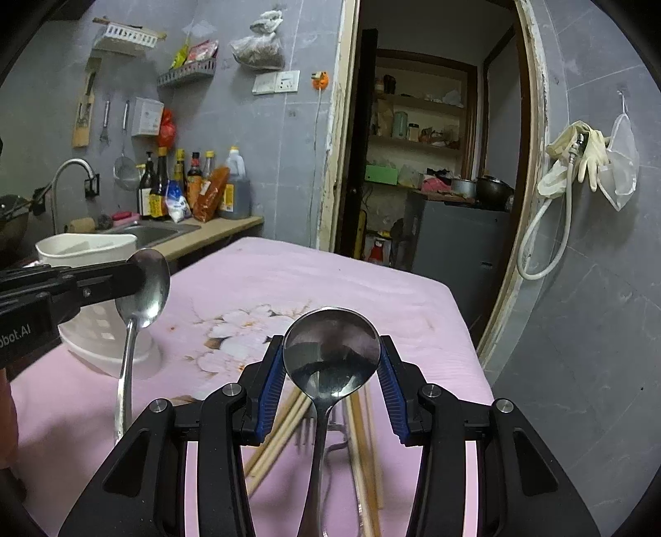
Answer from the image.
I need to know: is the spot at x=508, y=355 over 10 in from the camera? Yes.
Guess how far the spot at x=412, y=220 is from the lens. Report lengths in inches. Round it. ~50 in.
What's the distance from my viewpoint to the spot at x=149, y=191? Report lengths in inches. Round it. ~28 in.
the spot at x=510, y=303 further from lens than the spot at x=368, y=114 No.
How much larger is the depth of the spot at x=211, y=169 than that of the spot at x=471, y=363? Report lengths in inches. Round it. ~23 in.
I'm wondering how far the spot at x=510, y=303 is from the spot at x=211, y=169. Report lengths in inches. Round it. ~48 in.
